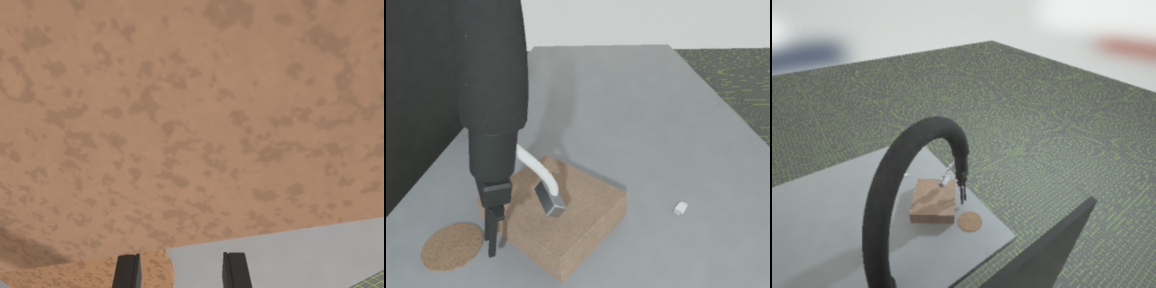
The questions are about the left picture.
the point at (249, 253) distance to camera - 5.9 inches
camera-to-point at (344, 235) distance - 5.2 inches
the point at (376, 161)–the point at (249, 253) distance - 4.6 inches
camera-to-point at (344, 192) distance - 1.8 inches
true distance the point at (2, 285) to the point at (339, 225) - 7.3 inches
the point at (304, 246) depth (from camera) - 5.5 inches
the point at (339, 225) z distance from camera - 5.1 inches
